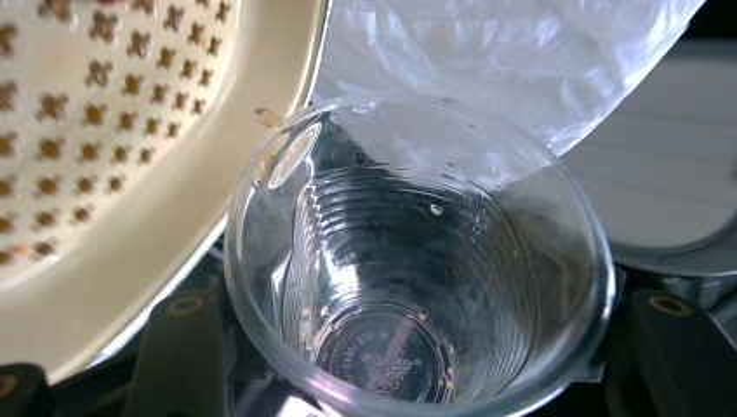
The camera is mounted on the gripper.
the spot at pixel <652, 185> z distance from camera	11 inches
the spot at pixel <664, 136> z-depth	12 inches
the spot at pixel <232, 148> camera range	6 inches
the spot at pixel <723, 231> depth from viewpoint	10 inches
the spot at pixel <666, 148> distance from viewpoint	11 inches
viewer distance to the spot at pixel <233, 313>	3 inches
